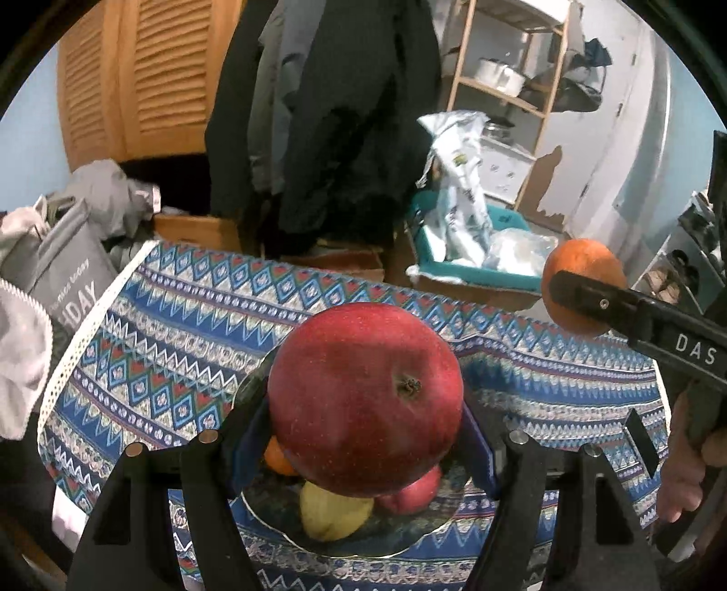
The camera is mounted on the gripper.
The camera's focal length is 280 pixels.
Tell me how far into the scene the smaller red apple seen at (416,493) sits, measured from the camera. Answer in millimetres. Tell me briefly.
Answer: Estimated at 194 mm.
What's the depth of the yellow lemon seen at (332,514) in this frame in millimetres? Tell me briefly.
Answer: Somewhere near 179 mm.
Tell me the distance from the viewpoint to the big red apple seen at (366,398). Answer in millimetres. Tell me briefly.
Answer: 69 mm or so.
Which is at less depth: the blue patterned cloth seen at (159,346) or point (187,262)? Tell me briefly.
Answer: The blue patterned cloth seen at (159,346) is in front.
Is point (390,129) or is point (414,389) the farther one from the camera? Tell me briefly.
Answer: The more distant is point (390,129).
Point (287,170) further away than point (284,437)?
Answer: yep
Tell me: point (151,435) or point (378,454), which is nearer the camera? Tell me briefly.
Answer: Point (378,454) is closest.
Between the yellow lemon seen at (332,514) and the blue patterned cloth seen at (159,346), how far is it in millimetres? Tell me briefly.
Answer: It's about 293 mm.
